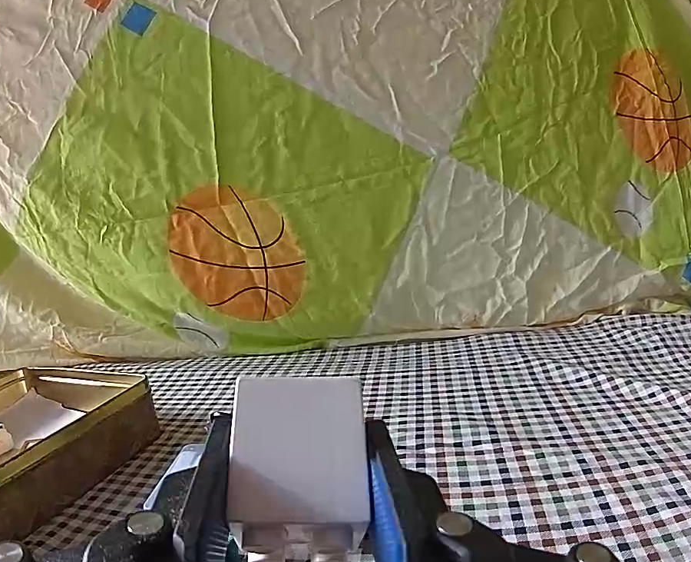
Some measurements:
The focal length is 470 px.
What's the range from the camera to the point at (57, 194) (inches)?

19.8 inches from the camera.

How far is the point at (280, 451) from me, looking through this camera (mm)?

100 millimetres.

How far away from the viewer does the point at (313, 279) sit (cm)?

The depth is 52.4 centimetres.

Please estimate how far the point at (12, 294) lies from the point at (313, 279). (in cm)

About 42.9 centimetres.

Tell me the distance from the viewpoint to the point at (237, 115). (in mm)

About 495 millimetres from the camera.

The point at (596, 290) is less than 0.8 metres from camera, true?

Yes

